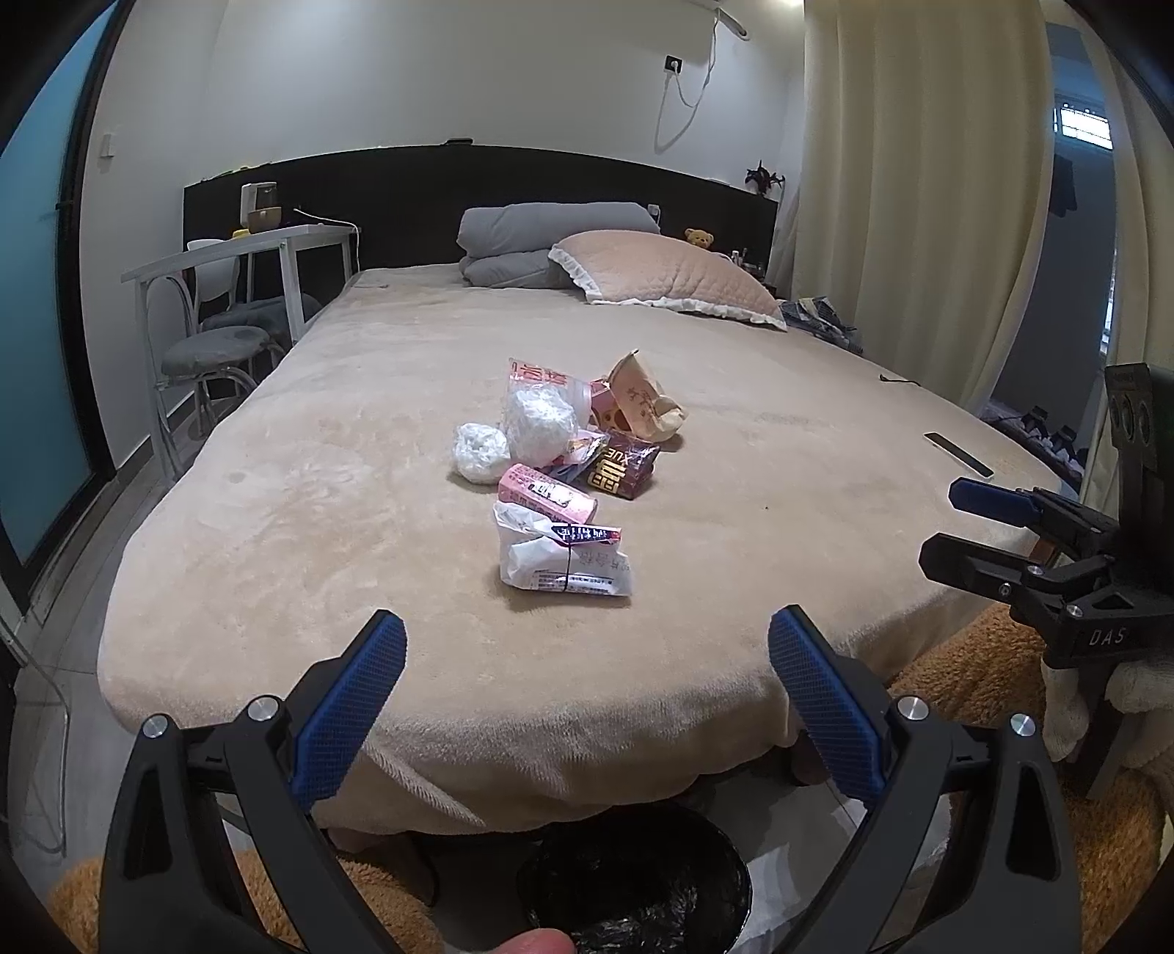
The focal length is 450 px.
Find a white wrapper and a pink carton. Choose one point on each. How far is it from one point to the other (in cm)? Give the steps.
White wrapper: pixel (536, 558), depth ≈ 23.9 cm
Pink carton: pixel (527, 488), depth ≈ 29.1 cm
Offset in the image plane ≈ 3.9 cm
Depth offset = 29.1 - 23.9 = 5.2 cm
Straight-line distance = √(offset in the image plane² + depth offset²) = √(3.9² + 5.2²) = 6.5 cm
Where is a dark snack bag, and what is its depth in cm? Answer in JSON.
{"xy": [621, 468], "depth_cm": 35.4}
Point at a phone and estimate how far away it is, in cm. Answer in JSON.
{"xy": [972, 461], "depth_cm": 56.0}
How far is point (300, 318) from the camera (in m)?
0.894
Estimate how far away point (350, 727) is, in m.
0.079
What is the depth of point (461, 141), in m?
1.461
